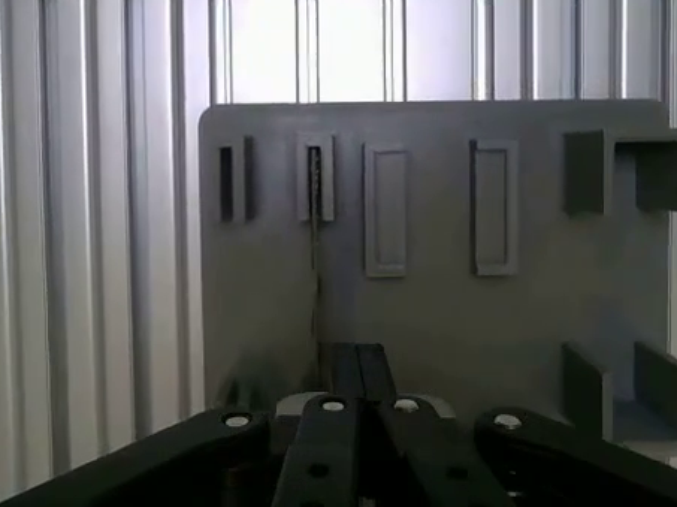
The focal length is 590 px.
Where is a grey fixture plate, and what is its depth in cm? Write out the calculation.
Position in the image: (473, 262)
Endpoints: (203, 276), (667, 276)
Size in the image = 667 - 203 = 464 px
Physical size ≈ 20.6 cm
Depth = focal length · physical size / size in the image = 590 · 20.6 / 464 = 26.2 cm
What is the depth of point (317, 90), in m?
0.269
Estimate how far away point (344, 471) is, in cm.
8.4
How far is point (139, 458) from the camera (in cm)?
8.7
